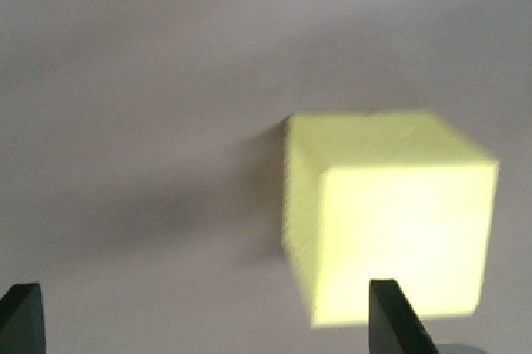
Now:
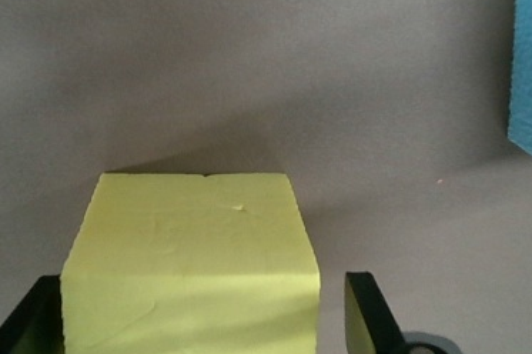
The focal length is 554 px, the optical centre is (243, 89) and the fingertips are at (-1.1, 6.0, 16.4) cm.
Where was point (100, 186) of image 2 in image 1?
[298, 120]
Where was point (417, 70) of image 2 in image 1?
[520, 31]
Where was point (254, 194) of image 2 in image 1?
[416, 122]
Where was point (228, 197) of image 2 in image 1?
[399, 124]
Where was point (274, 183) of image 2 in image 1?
[425, 115]
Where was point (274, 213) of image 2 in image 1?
[439, 132]
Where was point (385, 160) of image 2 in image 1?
[496, 100]
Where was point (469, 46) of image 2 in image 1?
out of view
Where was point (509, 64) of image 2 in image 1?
out of view
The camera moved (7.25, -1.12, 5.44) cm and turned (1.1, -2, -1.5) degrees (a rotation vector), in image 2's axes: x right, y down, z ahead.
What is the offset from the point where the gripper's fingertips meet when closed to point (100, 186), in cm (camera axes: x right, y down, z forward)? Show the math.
Same point in image 1: (298, 120)
Lens distortion: small
Corrected for the turn = (298, 120) rotated by (-1.1, 2, 1.5) degrees = (317, 133)
Shift in x = 317 − 100 = 217 px
Pixels from centre = 317 − 243 = 74 px
Depth = (focal length × move right − pixels from centre × move ahead) / shift = (554 × 7.25 − 74 × 5.44) / 217 = (4016.5 − 402.56) / 217 = 3613.94 / 217 = 16.7 cm
Right of the camera = (x − centre x) × depth / focal length = (100 − 243) × 16.7 / 554 = -4.3 cm
Down from the camera = (y − centre y) × depth / focal length = (186 − 89) × 16.7 / 554 = 2.9 cm
From the fingertips = (right, down, depth) − fingertips = (-4.3, 2.9, 16.7) − (-1.1, 6.0, 16.4) = (-3.2, -3.1, 0.3) cm
Between the fingers? no
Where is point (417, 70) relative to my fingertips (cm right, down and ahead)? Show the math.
Same point in image 1: (520, 31)
Lens distortion: small
Corrected for the turn = (520, 31) rotated by (-1.1, 2, 1.5) degrees = (545, 48)
Shift in x = 545 − 417 = 128 px
Pixels from centre = 545 − 243 = 302 px
Depth = (focal length × move right − pixels from centre × move ahead) / shift = (554 × 7.25 − 302 × 5.44) / 128 = (4016.5 − 1642.88) / 128 = 2373.62 / 128 = 18.5 cm
Right of the camera = (x − centre x) × depth / focal length = (417 − 243) × 18.5 / 554 = 5.8 cm
Down from the camera = (y − centre y) × depth / focal length = (70 − 89) × 18.5 / 554 = -0.6 cm
From the fingertips = (right, down, depth) − fingertips = (5.8, -0.6, 18.5) − (-1.1, 6.0, 16.4) = (6.9, -6.6, 2.1) cm
Between the fingers? no
